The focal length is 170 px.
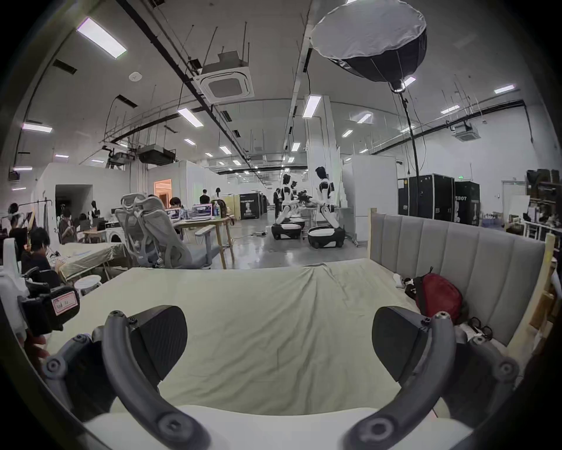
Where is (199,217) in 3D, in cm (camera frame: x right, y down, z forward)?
(-114.1, -10.3, 214.6)

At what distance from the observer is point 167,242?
1.152 m

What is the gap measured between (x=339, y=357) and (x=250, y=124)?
7.827 meters

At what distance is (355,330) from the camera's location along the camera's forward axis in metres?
0.482

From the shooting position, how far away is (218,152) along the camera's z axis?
719.2 cm

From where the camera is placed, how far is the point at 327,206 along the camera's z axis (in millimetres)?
3147

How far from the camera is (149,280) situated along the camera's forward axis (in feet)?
2.874

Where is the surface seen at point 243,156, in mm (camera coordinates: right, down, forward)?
(-1830, -3327, 7486)

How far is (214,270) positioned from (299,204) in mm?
3359

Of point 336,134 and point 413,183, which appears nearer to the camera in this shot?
point 413,183

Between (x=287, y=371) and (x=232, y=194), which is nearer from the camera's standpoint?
(x=287, y=371)

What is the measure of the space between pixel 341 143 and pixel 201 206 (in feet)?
22.148

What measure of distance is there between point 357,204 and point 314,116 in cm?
442.5

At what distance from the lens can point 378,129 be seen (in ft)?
19.895

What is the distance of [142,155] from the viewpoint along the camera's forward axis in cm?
478.2

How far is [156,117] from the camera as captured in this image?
3.848 metres

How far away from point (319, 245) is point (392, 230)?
2.218m

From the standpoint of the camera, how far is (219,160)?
739.7 cm

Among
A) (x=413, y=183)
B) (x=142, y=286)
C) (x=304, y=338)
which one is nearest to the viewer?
(x=304, y=338)

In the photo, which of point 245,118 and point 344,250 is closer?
point 344,250

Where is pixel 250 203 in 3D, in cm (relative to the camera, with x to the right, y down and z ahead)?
(-135.4, -96.7, 718.7)

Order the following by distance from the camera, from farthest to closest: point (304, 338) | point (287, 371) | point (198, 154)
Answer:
1. point (198, 154)
2. point (304, 338)
3. point (287, 371)

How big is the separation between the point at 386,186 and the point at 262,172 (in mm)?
5762
